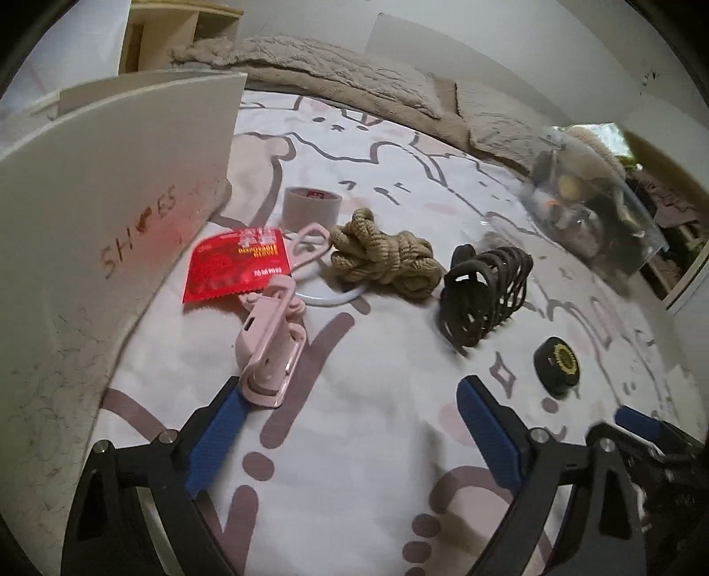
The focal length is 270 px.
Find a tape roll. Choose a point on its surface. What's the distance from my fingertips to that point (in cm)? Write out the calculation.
Where the fingertips would meet: pixel (351, 375), depth ≈ 13.1 cm
Tape roll: pixel (306, 207), depth ≈ 18.4 cm
Forward = object depth - fingertip depth = 18.4 - 13.1 = 5.3 cm
Right of the fingertips ≈ -3.2 cm
Down from the fingertips ≈ -10.4 cm
Straight-line distance = √(forward² + right² + down²) = √(5.3² + (-3.2)² + (-10.4)²) = 12.1 cm
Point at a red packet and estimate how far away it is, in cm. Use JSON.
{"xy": [239, 261], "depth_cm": 14.7}
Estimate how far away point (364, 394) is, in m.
0.132
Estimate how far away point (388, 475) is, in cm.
10.7
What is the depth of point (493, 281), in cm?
13.4
